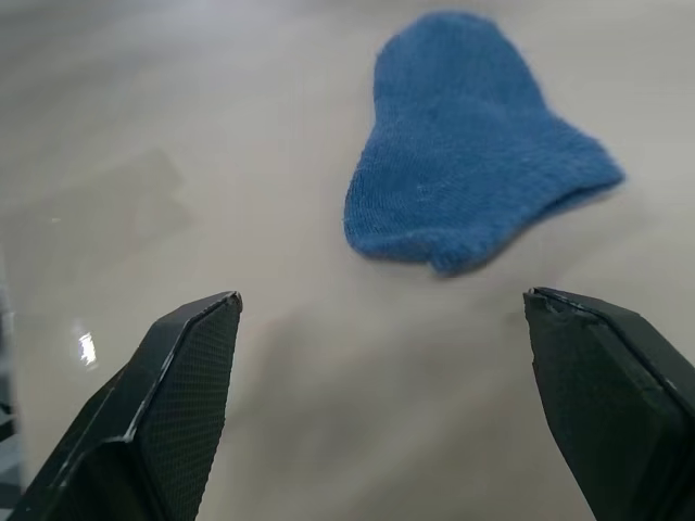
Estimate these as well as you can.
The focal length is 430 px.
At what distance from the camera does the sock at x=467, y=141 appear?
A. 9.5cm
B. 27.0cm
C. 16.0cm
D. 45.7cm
C. 16.0cm
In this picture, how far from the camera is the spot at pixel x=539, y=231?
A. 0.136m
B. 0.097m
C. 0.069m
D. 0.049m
A. 0.136m
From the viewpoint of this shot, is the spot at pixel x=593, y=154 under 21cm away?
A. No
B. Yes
B. Yes
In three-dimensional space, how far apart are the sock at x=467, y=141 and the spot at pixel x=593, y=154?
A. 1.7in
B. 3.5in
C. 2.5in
A. 1.7in
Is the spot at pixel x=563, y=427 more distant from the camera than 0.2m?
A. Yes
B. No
B. No
